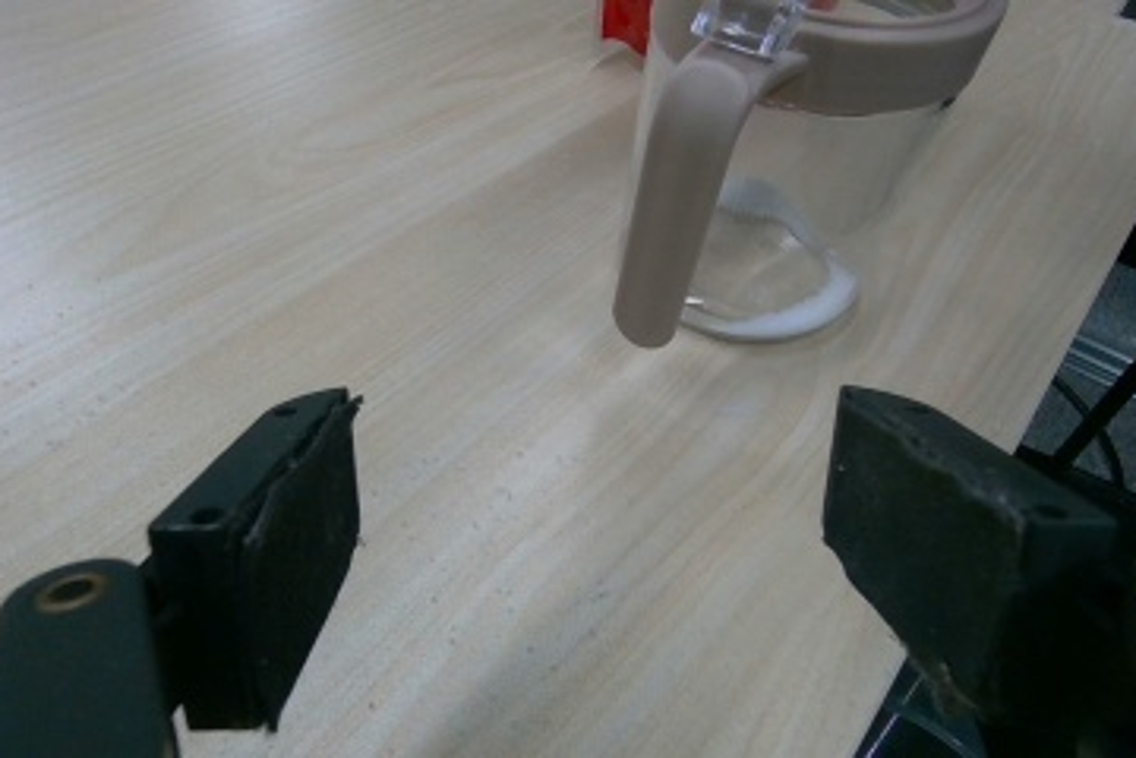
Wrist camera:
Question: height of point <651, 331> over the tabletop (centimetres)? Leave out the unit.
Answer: 3.0

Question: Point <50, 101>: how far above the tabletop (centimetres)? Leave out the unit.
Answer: 0.0

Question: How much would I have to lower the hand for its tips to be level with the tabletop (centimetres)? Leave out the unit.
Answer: 6.1

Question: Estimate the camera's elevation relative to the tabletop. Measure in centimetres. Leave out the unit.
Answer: 15.2

